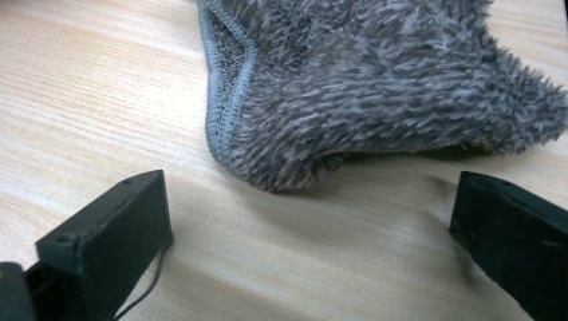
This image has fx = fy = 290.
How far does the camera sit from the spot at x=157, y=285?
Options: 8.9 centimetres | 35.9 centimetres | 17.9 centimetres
8.9 centimetres
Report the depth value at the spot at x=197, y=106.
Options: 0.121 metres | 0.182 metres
0.121 metres
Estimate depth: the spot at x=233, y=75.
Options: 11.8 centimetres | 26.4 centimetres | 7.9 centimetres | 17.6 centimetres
11.8 centimetres
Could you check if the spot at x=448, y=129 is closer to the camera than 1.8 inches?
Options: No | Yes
No
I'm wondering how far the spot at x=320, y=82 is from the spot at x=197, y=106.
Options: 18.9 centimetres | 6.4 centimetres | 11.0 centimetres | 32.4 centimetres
6.4 centimetres
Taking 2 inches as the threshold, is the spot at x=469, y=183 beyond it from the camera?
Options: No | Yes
Yes
